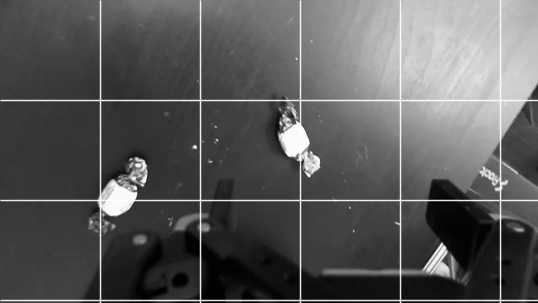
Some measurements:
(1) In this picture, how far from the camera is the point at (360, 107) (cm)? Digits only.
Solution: 29.0
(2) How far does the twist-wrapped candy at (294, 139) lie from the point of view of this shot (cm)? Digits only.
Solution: 26.9
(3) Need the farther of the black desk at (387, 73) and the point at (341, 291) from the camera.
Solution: black desk at (387, 73)
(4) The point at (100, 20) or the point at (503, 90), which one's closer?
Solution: point at (100, 20)
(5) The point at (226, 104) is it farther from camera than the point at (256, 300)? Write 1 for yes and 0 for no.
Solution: 1
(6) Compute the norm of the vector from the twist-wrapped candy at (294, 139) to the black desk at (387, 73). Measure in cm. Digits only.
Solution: 9.4
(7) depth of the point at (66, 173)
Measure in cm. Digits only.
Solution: 23.8
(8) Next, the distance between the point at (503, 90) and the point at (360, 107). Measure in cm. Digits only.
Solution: 14.7
